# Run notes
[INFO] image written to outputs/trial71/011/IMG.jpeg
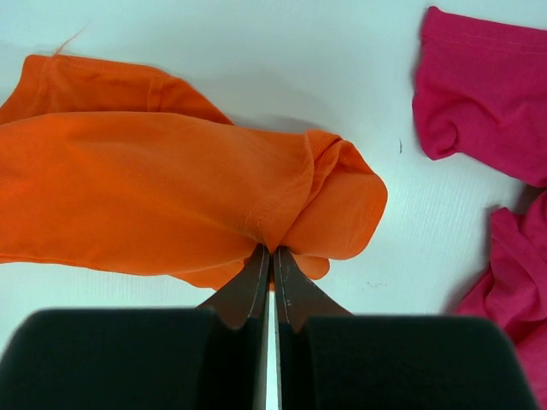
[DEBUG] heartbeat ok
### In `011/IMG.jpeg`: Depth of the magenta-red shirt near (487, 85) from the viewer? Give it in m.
0.297 meters

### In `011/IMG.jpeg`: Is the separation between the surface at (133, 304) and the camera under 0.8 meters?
yes

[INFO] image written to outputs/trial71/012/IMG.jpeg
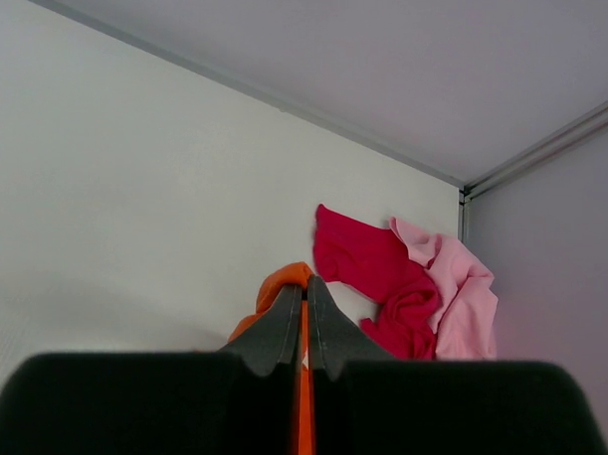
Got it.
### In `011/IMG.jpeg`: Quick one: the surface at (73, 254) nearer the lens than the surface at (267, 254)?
no

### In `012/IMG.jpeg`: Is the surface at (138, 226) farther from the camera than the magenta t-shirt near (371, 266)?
no

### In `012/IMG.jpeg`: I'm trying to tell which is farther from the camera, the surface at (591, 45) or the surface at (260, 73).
the surface at (260, 73)

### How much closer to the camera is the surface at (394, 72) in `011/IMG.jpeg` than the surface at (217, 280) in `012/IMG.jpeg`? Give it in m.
0.244 meters

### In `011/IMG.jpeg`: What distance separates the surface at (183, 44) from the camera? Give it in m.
0.307 meters

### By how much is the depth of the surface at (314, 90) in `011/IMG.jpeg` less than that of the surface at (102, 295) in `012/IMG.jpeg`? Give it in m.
0.178 meters

